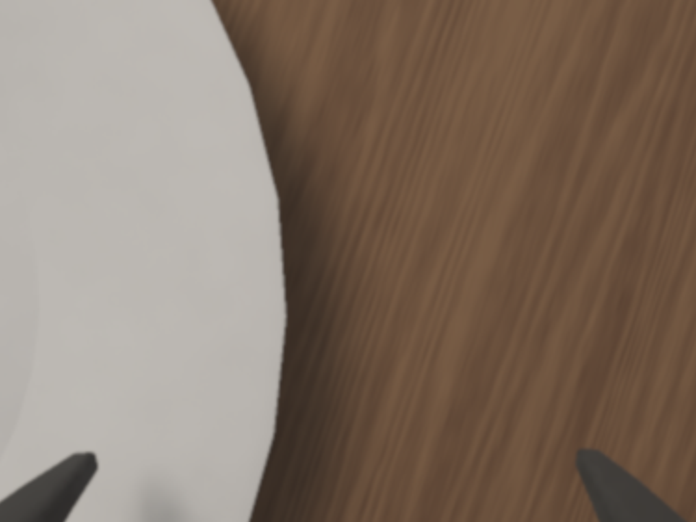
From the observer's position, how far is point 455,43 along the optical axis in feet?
0.473

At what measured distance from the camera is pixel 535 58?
0.470 ft

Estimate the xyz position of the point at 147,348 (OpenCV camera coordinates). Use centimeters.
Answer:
(-4.2, 1.8, 13.3)

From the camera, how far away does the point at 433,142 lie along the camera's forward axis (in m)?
0.144

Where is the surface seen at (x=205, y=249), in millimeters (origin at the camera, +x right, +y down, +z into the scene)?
(-29, -2, 129)

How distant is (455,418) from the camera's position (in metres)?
0.141

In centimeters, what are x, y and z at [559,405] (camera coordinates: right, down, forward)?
(4.9, 3.3, 14.0)

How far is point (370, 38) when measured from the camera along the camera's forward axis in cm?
14.5

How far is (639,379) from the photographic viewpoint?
0.139 meters

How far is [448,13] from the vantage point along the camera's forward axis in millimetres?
145

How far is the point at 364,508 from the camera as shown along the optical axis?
0.464ft

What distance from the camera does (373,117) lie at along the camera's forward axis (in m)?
0.144
